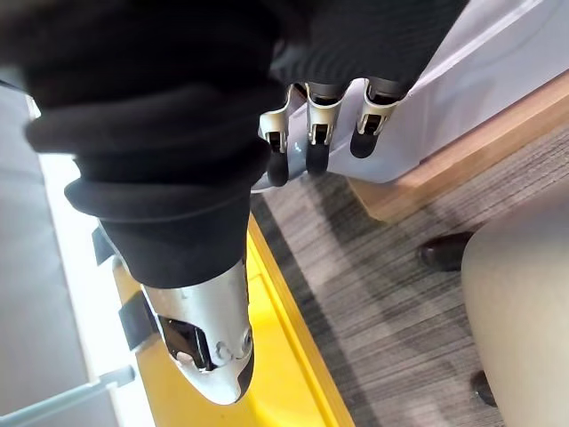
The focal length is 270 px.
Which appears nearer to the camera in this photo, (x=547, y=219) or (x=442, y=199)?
(x=547, y=219)

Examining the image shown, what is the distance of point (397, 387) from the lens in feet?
1.837

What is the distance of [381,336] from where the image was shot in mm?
578

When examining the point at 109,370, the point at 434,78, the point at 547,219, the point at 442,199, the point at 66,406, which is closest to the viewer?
the point at 547,219

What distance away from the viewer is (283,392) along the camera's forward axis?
43.5 cm

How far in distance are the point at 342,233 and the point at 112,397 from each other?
0.882 m

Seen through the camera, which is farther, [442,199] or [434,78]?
[442,199]

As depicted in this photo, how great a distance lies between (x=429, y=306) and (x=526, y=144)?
33.7 cm

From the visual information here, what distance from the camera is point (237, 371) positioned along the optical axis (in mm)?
87

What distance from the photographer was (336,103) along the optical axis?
0.422 feet

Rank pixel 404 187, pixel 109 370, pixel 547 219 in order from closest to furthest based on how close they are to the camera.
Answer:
pixel 547 219 < pixel 404 187 < pixel 109 370

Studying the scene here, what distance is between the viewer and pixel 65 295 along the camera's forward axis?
35.44 inches

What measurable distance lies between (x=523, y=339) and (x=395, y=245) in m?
0.422

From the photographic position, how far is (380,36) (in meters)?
0.065

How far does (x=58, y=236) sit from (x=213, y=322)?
1.216 metres

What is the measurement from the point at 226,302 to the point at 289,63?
6.6 centimetres

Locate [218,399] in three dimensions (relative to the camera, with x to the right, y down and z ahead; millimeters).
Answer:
(-20, 60, 91)

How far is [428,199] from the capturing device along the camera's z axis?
1.663 feet

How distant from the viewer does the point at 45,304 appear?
2.780 feet

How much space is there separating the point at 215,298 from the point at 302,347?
419 millimetres

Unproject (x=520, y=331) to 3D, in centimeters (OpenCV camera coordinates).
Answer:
(14.9, 6.6, 16.4)

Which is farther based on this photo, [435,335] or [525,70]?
[435,335]

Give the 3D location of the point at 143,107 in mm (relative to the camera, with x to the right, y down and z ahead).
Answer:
(-23, -20, 46)
